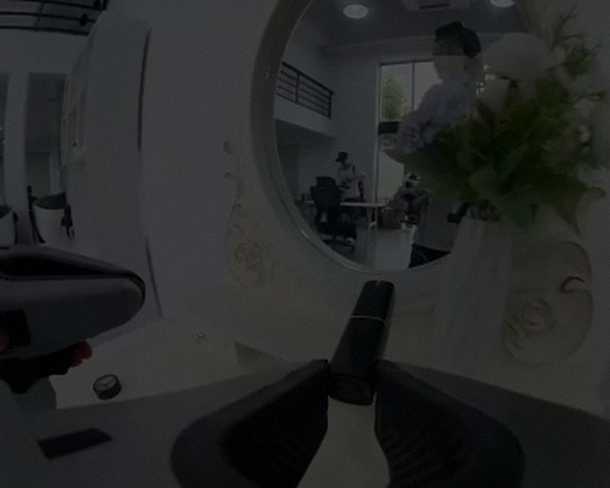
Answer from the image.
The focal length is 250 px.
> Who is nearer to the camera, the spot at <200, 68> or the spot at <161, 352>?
The spot at <161, 352>.
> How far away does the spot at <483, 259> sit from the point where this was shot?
Roughly 20.0 cm.
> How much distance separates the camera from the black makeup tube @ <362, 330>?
Roughly 11.6 cm.
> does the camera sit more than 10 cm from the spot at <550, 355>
Yes.
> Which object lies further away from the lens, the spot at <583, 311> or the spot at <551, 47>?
The spot at <583, 311>.
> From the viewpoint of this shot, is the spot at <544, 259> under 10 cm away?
No.
